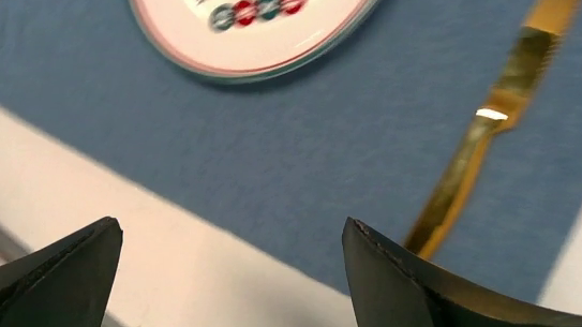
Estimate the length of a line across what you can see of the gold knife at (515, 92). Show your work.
Physical size ≈ 2.0 cm
Endpoints: (495, 82), (531, 101)
Size in pixels = √((531 - 495)² + (101 - 82)²) = 41 px
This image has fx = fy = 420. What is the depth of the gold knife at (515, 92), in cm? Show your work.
Distance from the camera = focal length × physical size / size in pixels = 420 × 2.0 / 41 = 20.5 cm
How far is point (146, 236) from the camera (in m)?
0.319
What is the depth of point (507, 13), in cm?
21.8
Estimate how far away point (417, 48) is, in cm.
23.7
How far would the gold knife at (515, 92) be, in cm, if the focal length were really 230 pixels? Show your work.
Distance from the camera = focal length × physical size / size in pixels = 230 × 2.0 / 41 = 11.2 cm
